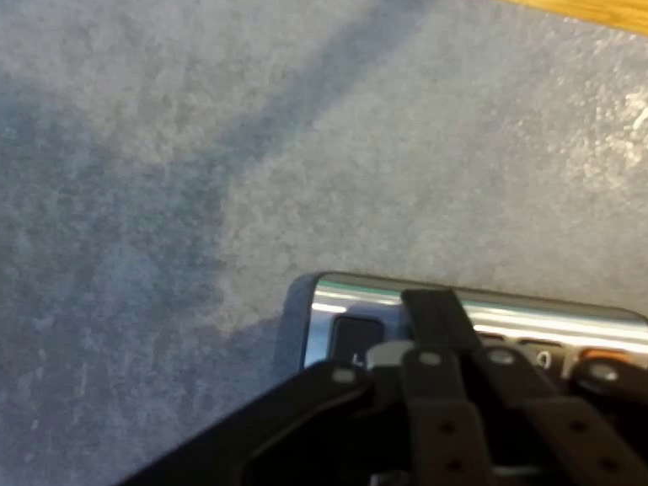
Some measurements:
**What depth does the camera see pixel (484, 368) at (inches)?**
About 4.9 in from the camera.

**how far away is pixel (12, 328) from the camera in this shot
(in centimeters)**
18.3 cm, roughly.

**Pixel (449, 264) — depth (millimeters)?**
It's 186 mm away.

